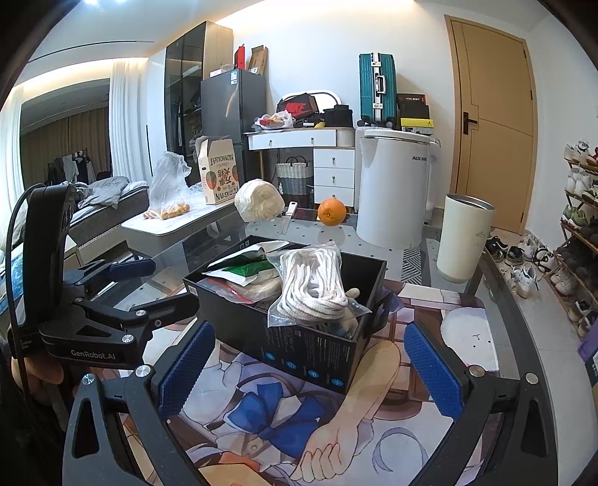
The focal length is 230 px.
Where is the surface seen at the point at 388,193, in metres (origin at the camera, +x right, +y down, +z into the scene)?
(0.143, -0.119, 0.388)

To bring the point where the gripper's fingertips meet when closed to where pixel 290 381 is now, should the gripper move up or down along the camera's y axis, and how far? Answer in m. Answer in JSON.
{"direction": "down", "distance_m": 0.076}

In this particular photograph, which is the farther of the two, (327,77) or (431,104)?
(327,77)

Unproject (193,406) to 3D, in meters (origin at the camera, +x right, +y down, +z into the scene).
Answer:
(-0.105, 0.133, 0.155)

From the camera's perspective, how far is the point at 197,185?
1188mm

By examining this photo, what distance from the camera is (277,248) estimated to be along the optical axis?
0.256 m

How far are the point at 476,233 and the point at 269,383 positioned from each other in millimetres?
323

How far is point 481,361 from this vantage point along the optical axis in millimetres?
182

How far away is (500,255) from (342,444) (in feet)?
5.424

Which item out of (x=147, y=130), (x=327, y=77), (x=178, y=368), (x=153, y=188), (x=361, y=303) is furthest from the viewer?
(x=147, y=130)

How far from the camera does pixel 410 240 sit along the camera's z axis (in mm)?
422

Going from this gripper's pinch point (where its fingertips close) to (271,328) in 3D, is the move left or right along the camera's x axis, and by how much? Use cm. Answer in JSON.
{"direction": "left", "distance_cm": 3.1}

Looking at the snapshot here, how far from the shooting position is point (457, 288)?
0.993ft

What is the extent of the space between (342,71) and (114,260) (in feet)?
8.374

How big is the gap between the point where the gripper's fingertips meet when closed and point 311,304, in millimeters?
31

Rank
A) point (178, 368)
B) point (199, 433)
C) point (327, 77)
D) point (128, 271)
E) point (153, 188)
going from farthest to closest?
point (327, 77), point (153, 188), point (128, 271), point (199, 433), point (178, 368)

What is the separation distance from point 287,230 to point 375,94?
1.523 metres

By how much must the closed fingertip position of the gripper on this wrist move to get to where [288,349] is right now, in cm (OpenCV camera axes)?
(-1.8, 3.7, 4.5)

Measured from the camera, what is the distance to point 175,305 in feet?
0.448

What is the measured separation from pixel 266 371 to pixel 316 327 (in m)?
0.071

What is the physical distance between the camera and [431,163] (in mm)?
414

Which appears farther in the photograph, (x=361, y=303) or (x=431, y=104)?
(x=431, y=104)

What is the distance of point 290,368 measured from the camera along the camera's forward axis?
18.8 centimetres

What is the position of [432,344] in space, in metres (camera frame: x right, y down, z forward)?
(0.052, 0.036, 0.083)

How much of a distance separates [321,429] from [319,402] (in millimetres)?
26

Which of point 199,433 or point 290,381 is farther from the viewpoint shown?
point 290,381

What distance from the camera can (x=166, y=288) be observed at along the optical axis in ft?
1.037
